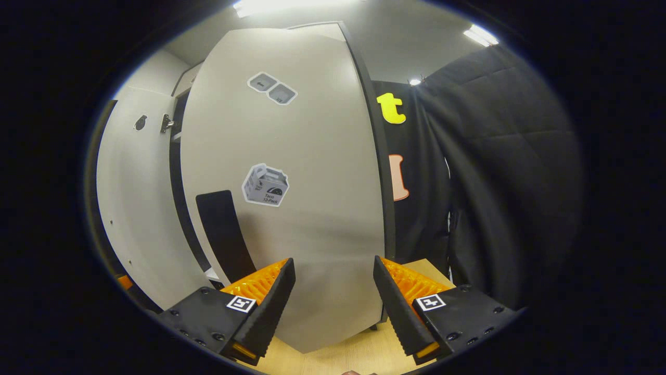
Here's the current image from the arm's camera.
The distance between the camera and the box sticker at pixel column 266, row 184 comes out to 0.209 meters.
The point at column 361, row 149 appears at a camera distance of 0.223 meters.
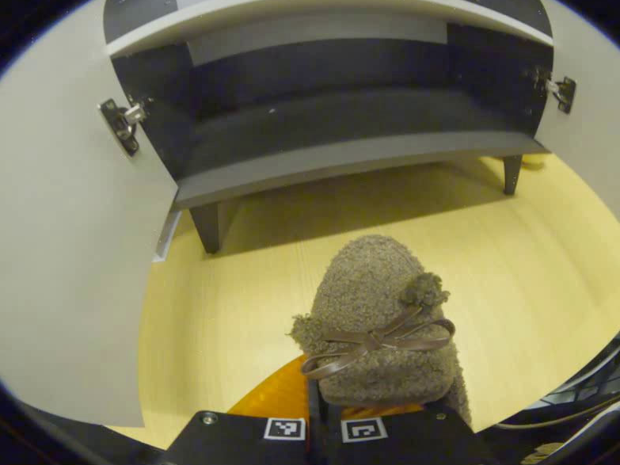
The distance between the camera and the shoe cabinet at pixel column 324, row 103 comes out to 0.248 meters.
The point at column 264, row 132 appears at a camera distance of 0.210 meters.
